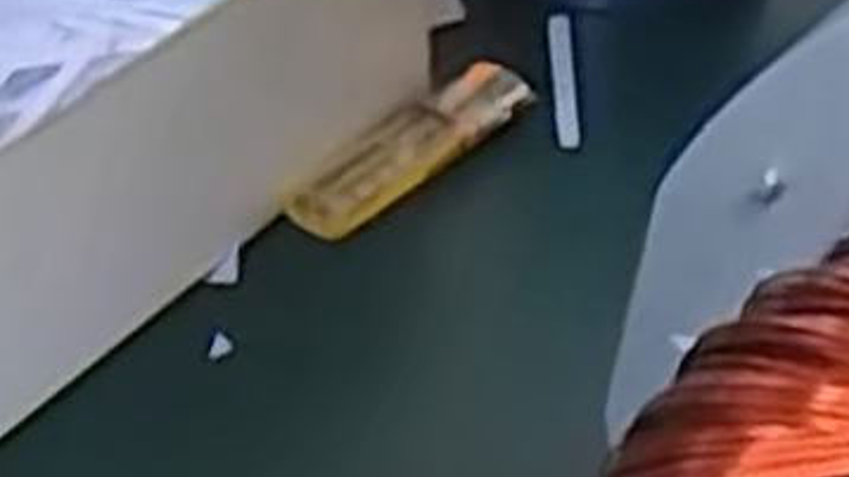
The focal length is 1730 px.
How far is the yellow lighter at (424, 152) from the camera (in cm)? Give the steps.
Edge pixels: (299, 227), (514, 71)
True size: about 7.6 cm
Apparent size = sqrt((514 - 299)^2 + (227 - 71)^2) = 266 px
Depth = focal length * true size / apparent size = 1730 * 7.6 / 266 = 49.4 cm
